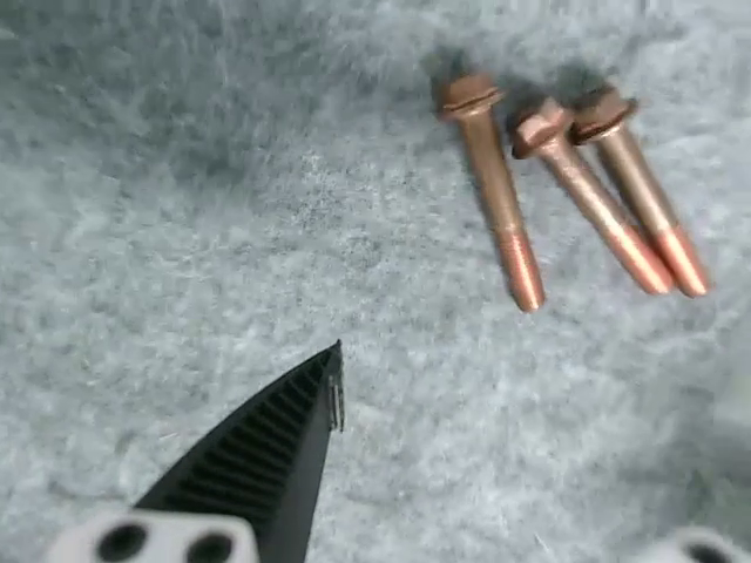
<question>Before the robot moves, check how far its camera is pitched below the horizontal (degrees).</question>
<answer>79 deg</answer>
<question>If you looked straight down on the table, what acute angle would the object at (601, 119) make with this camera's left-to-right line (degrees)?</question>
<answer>49 deg</answer>
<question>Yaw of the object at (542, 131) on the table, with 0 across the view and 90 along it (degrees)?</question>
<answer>42 deg</answer>
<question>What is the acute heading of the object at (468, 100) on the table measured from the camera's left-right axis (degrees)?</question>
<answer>66 deg</answer>
